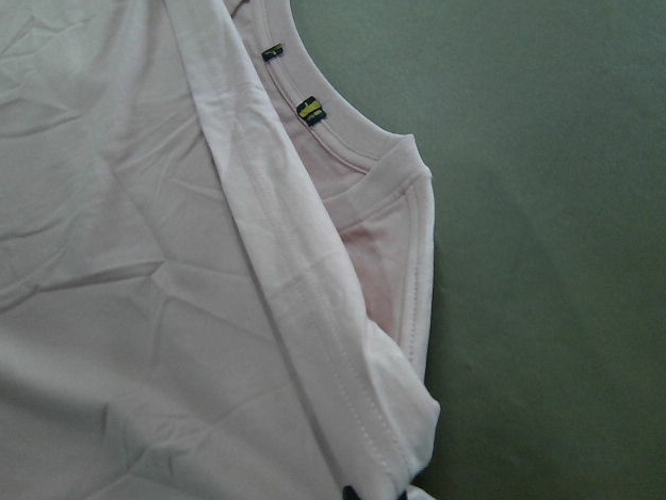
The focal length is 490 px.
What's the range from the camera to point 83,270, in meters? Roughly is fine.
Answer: 0.26 meters
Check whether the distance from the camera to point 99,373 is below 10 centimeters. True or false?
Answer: false
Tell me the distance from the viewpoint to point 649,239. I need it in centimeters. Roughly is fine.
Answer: 21 centimeters
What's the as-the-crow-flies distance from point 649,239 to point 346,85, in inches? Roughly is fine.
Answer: 6 inches
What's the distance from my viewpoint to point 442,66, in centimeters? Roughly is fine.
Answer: 26 centimeters
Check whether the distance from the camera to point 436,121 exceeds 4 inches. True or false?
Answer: true
